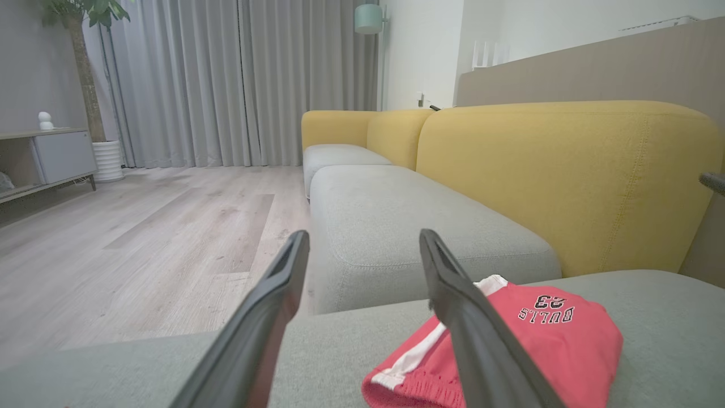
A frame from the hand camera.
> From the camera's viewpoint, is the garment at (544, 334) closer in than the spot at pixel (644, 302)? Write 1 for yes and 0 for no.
1
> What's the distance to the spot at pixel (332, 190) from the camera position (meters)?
Approximately 1.022 meters.
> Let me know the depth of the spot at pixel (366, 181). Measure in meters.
Approximately 1.114 meters.
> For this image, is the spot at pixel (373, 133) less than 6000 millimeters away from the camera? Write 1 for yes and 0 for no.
1
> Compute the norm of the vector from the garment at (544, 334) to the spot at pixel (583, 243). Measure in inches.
Approximately 19.3 inches.
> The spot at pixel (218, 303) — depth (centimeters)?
Approximately 92.6 centimeters.
